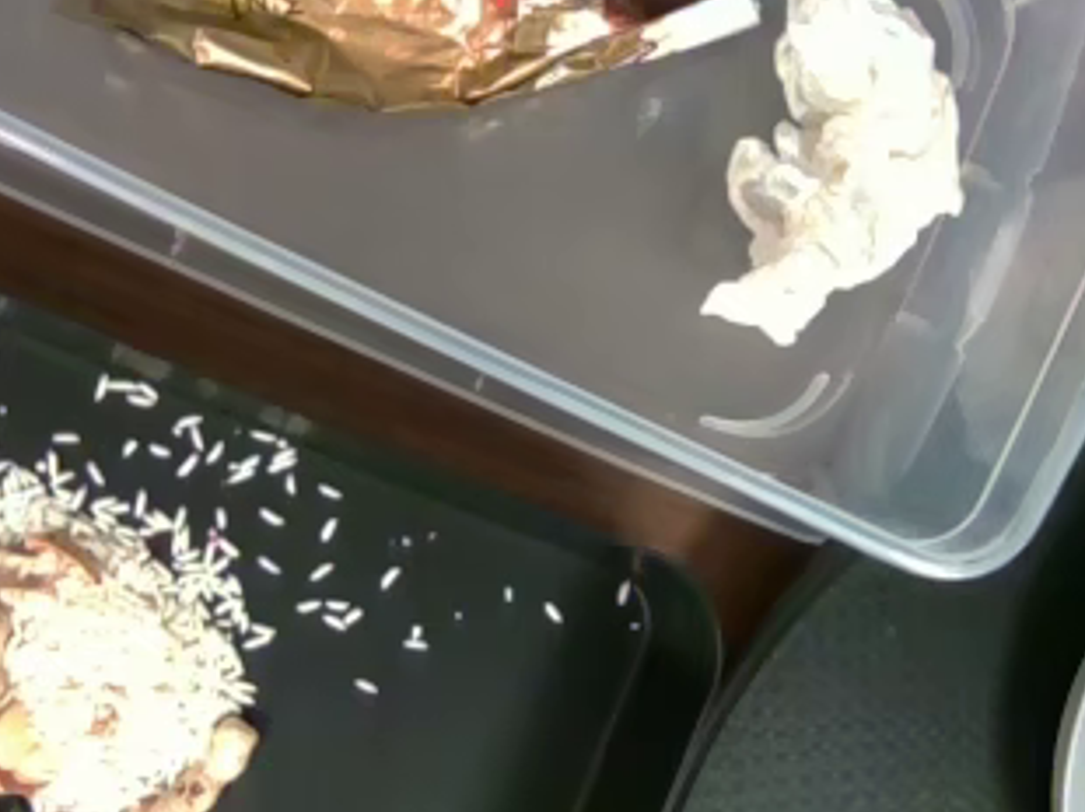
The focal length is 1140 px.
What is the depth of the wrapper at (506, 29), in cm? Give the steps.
True size ≈ 15.6 cm
Endpoints: (120, 29), (743, 29)
Apparent size = 743 − 120 = 623 px
Depth = focal length × true size / apparent size = 1140 × 15.6 / 623 = 28.5 cm
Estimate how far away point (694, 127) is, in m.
0.317
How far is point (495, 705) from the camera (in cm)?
31.1
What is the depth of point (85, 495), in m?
0.292
